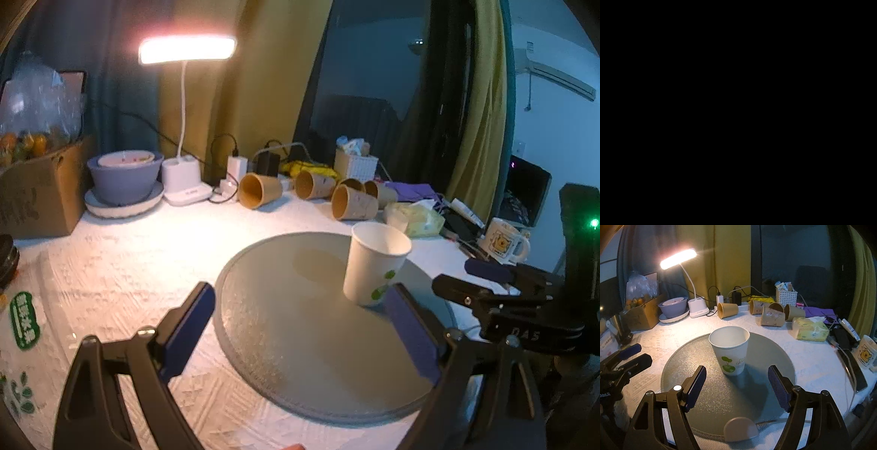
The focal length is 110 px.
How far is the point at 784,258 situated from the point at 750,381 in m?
0.72

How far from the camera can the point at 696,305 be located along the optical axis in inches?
19.66

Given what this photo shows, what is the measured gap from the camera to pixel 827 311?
399mm

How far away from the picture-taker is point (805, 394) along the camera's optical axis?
0.06 meters

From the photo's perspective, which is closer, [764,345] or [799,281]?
[764,345]

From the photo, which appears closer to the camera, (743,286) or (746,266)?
(746,266)

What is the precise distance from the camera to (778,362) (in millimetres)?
232

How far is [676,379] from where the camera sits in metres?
0.20

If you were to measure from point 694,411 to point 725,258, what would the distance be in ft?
1.88

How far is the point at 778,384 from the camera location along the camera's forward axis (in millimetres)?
84

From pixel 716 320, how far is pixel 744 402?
359mm

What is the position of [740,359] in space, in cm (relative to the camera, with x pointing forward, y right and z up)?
(18.5, 0.6, -3.8)

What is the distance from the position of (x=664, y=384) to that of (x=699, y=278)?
481mm

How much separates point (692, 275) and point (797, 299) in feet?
1.84

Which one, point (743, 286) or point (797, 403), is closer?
point (797, 403)

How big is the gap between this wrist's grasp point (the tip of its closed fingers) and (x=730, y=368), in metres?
0.07

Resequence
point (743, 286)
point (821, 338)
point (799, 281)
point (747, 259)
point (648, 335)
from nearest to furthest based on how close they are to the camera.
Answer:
point (821, 338)
point (648, 335)
point (747, 259)
point (743, 286)
point (799, 281)

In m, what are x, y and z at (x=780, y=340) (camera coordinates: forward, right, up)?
(0.310, 0.131, -0.008)

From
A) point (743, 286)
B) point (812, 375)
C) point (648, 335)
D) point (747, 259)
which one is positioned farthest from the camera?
point (743, 286)

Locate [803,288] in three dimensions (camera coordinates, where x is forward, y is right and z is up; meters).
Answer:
(0.623, 0.493, 0.375)

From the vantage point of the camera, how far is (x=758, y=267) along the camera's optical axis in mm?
487

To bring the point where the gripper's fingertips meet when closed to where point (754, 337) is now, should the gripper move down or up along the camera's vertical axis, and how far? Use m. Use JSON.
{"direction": "up", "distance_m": 0.038}

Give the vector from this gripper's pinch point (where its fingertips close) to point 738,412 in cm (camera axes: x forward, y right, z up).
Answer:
(1.6, 0.1, -8.5)

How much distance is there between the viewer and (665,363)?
0.776 feet

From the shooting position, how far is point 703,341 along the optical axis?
0.32 meters

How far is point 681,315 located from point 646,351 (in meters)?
0.26

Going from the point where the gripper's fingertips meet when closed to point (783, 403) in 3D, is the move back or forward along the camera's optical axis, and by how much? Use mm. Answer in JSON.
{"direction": "back", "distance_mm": 62}
